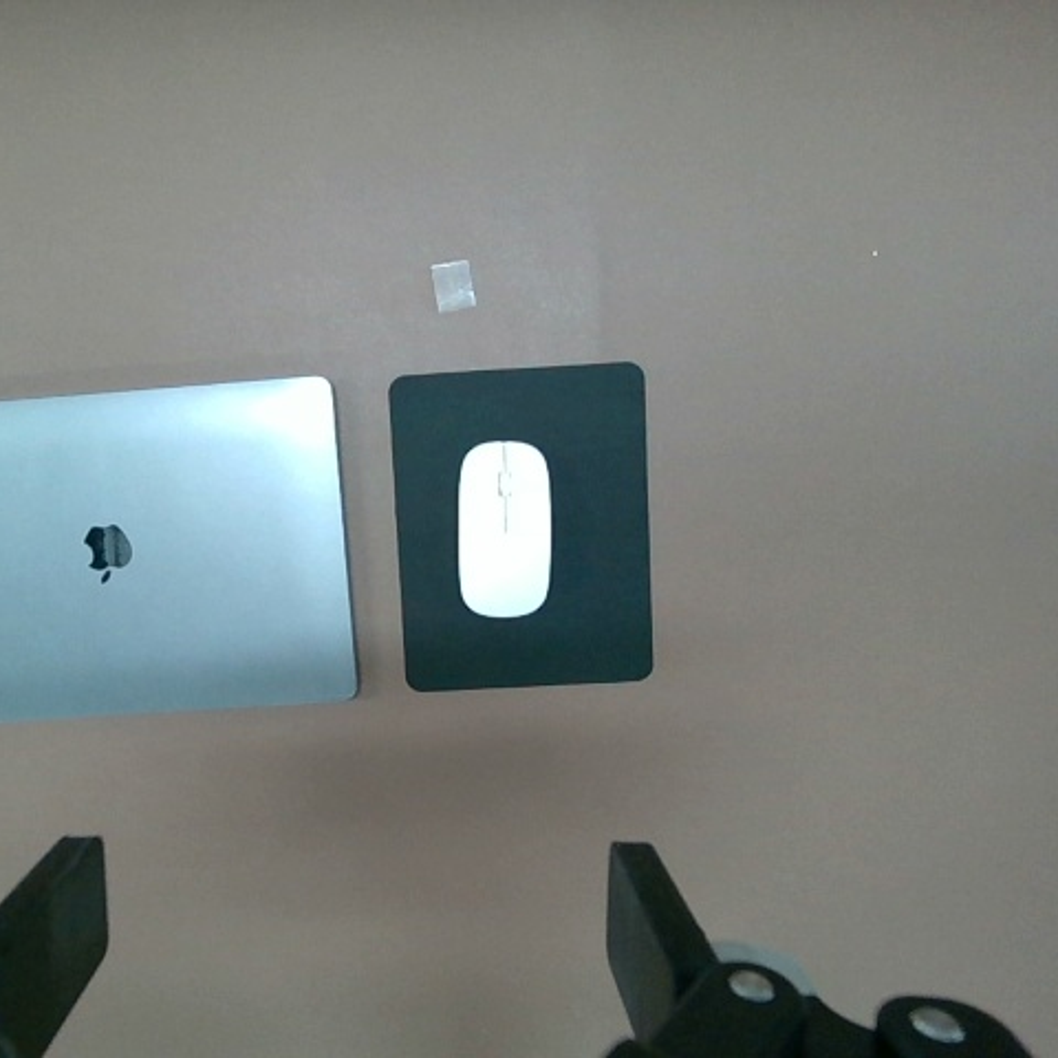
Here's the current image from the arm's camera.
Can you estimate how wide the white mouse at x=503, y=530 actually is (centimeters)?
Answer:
Best guess: 5.8 cm.
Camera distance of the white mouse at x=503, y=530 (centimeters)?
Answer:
55.4 cm from the camera.
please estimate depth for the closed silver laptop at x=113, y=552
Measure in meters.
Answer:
0.555 m or so.
